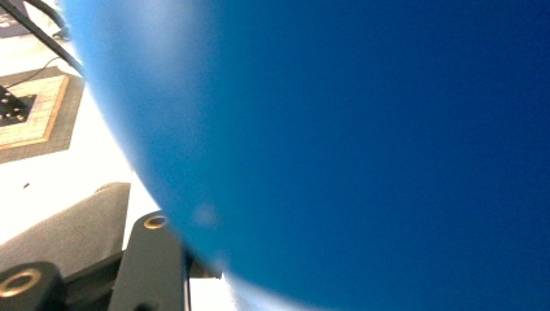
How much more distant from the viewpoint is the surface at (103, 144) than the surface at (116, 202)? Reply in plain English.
The gap is 85.7 cm.
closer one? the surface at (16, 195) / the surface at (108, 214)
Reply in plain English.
That would be the surface at (108, 214).
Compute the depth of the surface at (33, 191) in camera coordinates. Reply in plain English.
112.0 cm from the camera.
